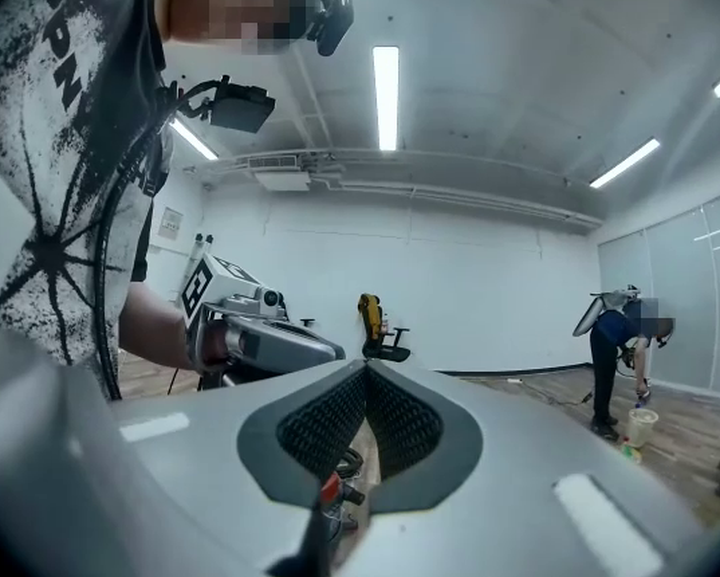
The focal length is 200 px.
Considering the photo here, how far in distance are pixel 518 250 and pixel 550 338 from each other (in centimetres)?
173.2

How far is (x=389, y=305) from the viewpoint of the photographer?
10.555 feet

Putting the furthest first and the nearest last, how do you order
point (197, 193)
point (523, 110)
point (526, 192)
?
1. point (197, 193)
2. point (526, 192)
3. point (523, 110)

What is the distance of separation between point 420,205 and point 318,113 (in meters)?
2.23

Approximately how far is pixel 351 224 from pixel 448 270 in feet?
6.01

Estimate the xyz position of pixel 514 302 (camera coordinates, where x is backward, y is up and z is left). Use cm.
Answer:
(-295.2, -31.2, -262.0)

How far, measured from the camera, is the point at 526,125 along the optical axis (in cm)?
181.1

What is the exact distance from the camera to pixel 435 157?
2.72 metres

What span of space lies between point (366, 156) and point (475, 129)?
1753mm

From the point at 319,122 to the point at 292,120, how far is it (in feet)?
1.31

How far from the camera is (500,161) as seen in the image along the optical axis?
2399 mm

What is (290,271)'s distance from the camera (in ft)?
11.37

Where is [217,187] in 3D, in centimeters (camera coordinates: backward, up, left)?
(-384.4, 227.0, 339.4)

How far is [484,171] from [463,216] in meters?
0.92

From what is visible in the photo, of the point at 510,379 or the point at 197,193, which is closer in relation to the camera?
the point at 510,379

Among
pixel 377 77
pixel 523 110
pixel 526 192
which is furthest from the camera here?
pixel 526 192

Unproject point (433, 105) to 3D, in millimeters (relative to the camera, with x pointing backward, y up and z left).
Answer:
(-1930, 2404, -975)

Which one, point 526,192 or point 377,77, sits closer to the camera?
point 377,77

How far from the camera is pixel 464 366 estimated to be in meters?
2.98

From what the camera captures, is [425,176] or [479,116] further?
[425,176]

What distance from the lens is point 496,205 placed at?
115.97 inches

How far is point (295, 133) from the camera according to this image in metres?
2.56

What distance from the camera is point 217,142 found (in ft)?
8.69
